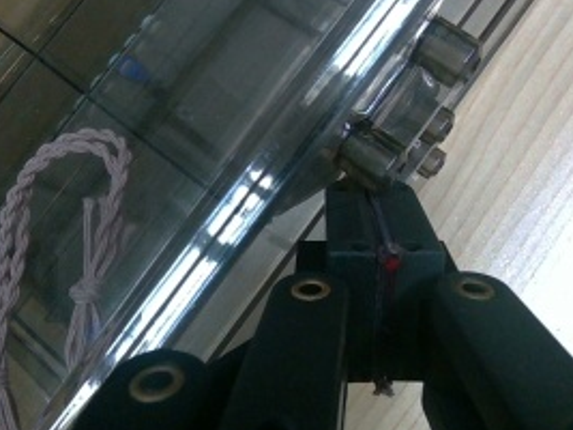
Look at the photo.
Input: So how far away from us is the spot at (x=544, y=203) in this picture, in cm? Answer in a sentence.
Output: The spot at (x=544, y=203) is at a depth of 15.9 cm.
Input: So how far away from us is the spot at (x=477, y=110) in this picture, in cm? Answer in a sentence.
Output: The spot at (x=477, y=110) is at a depth of 16.9 cm.
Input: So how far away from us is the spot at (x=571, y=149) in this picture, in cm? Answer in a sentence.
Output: The spot at (x=571, y=149) is at a depth of 16.0 cm.
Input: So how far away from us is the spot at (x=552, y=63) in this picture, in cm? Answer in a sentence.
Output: The spot at (x=552, y=63) is at a depth of 16.6 cm.
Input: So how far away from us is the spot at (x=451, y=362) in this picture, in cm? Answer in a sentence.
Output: The spot at (x=451, y=362) is at a depth of 6.8 cm.
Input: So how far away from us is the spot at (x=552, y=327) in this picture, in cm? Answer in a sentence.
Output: The spot at (x=552, y=327) is at a depth of 15.3 cm.
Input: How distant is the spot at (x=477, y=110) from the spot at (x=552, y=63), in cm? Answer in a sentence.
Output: Measured in 3D, the distance from the spot at (x=552, y=63) to the spot at (x=477, y=110) is 3.4 cm.
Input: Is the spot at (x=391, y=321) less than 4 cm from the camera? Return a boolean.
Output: false
